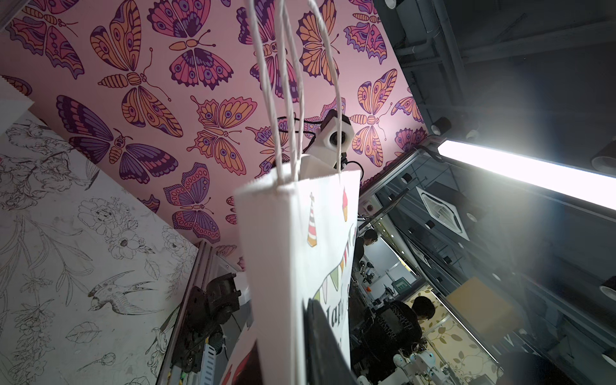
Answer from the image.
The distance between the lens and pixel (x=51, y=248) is 16 inches.
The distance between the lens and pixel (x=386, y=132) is 31 inches.
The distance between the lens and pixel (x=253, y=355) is 3 inches.
